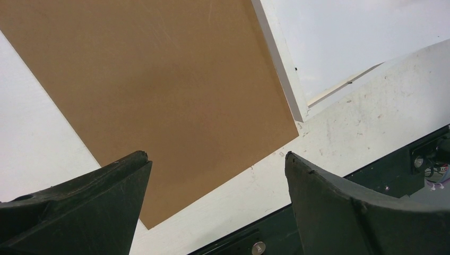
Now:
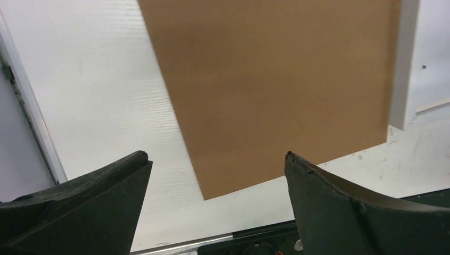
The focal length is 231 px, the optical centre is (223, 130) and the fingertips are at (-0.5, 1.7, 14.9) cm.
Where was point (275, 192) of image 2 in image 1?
[215, 205]
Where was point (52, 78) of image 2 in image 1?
out of view
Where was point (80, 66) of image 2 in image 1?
out of view
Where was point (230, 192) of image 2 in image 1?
[170, 216]
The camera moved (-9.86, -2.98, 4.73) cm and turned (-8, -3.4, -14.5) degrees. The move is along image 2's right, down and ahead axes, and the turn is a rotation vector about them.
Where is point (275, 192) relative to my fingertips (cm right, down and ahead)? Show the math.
Match in image 1: (215, 205)
Lens distortion: small
Corrected for the turn = (215, 205) rotated by (8, 3.4, 14.5) degrees = (215, 168)
Disparity in x = 215 - 275 = -60 px
Pixels from centre = 215 - 223 = -8 px
Depth = (focal length * move right - pixels from centre * move ahead) / disparity = (231 * (-9.86) - (-8) * 4.73) / (-60) = (-2277.66 - (-37.84)) / (-60) = -2239.82 / (-60) = 37.3 cm
Right of the camera = (x - centre x) * depth / focal length = (275 - 223) * 37.3 / 231 = 8.4 cm
Down from the camera = (y - centre y) * depth / focal length = (192 - 130) * 37.3 / 231 = 10.0 cm
Offset = (right, down, depth) - fingertips = (8.4, 10.0, 37.3) - (-0.5, 1.7, 14.9) = (8.9, 8.3, 22.4) cm
If I closed now, would that point be between the fingertips? no
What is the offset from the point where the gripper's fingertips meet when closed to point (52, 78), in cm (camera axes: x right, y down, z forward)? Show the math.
Match in image 1: out of view, so can't triangulate
Estimated depth ≈ 24.0 cm
Right of the camera ≈ -18.1 cm
Down from the camera ≈ -5.4 cm
Offset = (right, down, depth) - fingertips = (-18.1, -5.4, 24.0) - (-0.5, 1.7, 14.9) = (-17.6, -7.1, 9.1) cm
If I closed now, would that point be between the fingertips? no
